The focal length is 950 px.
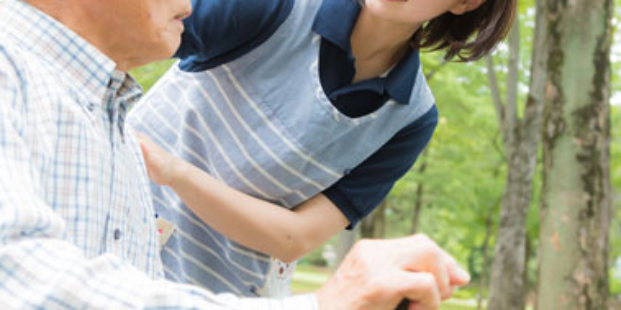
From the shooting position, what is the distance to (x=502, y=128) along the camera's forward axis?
73.0ft

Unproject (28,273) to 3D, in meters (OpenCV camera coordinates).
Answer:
(-0.34, 0.14, 1.16)

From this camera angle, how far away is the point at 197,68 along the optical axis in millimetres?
2816

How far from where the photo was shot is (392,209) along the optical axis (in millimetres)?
41993

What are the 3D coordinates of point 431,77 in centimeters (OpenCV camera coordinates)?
(331, -210, 2579)

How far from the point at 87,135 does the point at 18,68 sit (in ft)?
0.53

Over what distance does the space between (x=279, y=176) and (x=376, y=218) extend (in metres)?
28.5

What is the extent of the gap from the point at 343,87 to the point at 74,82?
119cm

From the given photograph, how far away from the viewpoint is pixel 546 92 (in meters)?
11.4

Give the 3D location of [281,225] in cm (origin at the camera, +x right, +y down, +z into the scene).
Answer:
(-8, 20, 263)

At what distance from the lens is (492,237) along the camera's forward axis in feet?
123

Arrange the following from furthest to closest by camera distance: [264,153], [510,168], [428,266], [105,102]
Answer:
[510,168]
[264,153]
[105,102]
[428,266]

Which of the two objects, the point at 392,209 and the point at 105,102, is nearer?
the point at 105,102

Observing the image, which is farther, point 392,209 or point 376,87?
point 392,209

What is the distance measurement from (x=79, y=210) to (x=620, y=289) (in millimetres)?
59598

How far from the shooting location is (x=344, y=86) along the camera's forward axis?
2789 millimetres

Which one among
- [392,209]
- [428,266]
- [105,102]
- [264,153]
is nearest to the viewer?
[428,266]

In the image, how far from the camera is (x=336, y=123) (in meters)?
2.73

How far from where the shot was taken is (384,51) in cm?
284

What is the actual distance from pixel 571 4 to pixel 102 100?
9976mm

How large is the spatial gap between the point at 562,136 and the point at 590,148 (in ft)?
1.14

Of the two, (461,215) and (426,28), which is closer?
(426,28)

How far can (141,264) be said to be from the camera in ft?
6.16
